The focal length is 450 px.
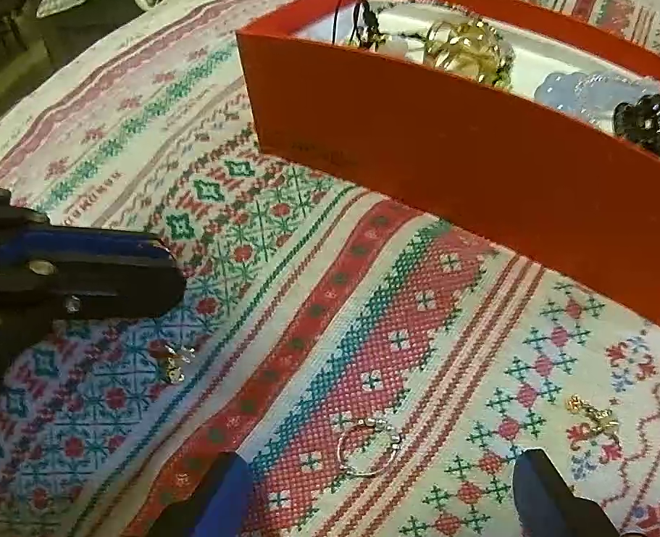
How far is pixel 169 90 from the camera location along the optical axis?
0.789 feet

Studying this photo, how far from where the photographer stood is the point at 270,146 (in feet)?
0.60

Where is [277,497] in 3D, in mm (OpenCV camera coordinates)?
(-15, 59, 107)

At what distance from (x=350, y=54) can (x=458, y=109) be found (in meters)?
0.04

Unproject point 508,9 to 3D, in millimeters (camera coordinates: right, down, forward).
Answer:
(74, -120, 166)

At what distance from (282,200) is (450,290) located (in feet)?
0.23

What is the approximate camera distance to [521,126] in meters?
0.11

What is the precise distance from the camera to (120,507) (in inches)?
4.17

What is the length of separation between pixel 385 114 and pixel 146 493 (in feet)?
0.44

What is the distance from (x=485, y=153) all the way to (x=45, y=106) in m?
0.36

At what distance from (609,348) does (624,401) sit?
0.02 metres

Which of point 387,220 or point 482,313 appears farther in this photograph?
point 387,220

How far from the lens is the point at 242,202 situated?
0.17 metres

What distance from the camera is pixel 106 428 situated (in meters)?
0.12

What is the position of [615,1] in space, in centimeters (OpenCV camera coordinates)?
(21.0, -22.5, 25.4)

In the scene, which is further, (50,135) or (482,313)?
(50,135)

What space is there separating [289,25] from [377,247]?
0.324 feet

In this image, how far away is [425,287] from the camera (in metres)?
0.14

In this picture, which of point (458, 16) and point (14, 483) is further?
point (458, 16)

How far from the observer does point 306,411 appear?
0.395 feet

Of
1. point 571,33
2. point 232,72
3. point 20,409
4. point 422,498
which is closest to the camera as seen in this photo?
point 422,498

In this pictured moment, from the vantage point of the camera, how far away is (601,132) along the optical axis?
0.10m

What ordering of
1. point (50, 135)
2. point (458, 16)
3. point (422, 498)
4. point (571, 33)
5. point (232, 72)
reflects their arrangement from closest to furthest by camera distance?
point (422, 498) → point (571, 33) → point (458, 16) → point (232, 72) → point (50, 135)
